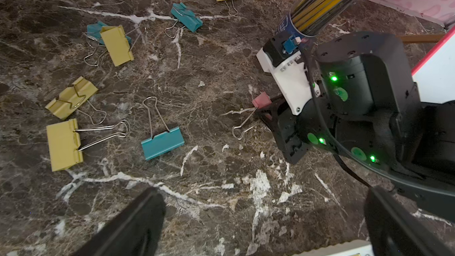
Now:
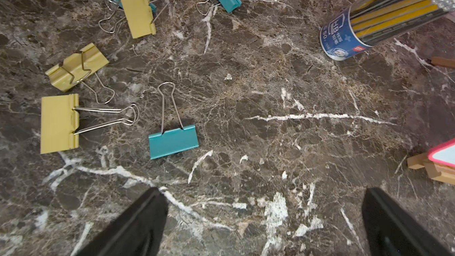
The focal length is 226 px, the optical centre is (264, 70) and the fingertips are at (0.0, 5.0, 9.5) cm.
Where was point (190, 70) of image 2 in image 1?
[168, 84]
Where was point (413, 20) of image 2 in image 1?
[332, 10]
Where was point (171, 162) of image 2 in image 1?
[163, 161]
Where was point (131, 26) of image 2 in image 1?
[113, 57]
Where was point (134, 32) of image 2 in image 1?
[115, 61]
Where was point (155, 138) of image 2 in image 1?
[147, 143]
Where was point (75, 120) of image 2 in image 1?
[77, 139]
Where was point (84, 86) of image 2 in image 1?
[79, 113]
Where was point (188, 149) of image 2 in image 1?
[176, 148]
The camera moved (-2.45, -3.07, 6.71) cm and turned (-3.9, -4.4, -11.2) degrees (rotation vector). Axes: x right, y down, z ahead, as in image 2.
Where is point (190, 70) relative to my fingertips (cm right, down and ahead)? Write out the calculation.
Same point in image 1: (168, 84)
Lens distortion: small, but non-square pixels can throw off triangulation
Estimated depth ≈ 29.1 cm
Right of the camera = (x - centre x) * depth / focal length = (190 - 264) * 29.1 / 226 = -9.5 cm
Down from the camera = (y - centre y) * depth / focal length = (70 - 70) * 29.1 / 226 = 0.0 cm
Offset = (right, down, depth) - fingertips = (-9.5, 0.0, 29.1) - (0.0, 5.0, 9.5) = (-9.5, -5.0, 19.6) cm
Between the fingers? no
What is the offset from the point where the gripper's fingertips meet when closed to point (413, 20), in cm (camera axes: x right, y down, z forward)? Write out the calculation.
Same point in image 1: (332, 10)
Lens distortion: small
Without the rotation = (332, 10) rotated by (3.9, 4.4, 11.2) degrees = (365, 8)
Parallax in x = 365 - 413 = -48 px
Pixels from centre = 365 - 264 = 101 px
Depth = (focal length * move right - pixels from centre * move ahead) / parallax = (226 * (-2.45) - 101 * 6.71) / (-48) = (-553.7 - 677.71) / (-48) = -1231.41 / (-48) = 25.7 cm
Right of the camera ≈ 17.0 cm
Down from the camera ≈ -5.3 cm
Offset = (right, down, depth) - fingertips = (17.0, -5.3, 25.7) - (0.0, 5.0, 9.5) = (17.0, -10.3, 16.2) cm
Between the fingers? no
